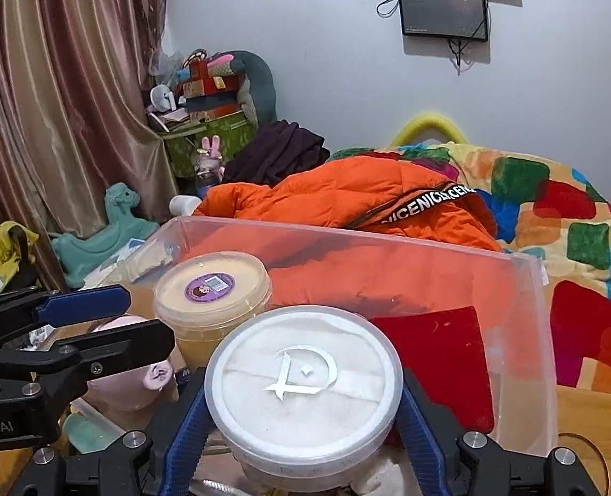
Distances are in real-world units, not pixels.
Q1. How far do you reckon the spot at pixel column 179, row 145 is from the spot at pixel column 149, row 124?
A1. Looks like 0.29 m.

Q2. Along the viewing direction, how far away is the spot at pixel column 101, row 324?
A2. Depth: 0.17 m.

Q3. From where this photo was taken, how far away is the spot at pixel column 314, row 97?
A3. Estimated at 1.70 m.

